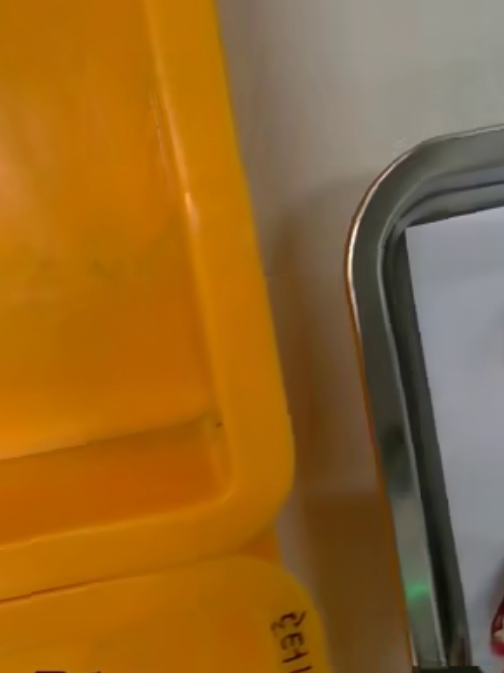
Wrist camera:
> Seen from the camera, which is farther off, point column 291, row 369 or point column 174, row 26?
Point column 291, row 369
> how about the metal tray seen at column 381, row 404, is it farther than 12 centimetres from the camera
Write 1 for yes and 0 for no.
1
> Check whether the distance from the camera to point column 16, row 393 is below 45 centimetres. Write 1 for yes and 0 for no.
1
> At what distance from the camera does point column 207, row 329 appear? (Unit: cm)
16.9 centimetres
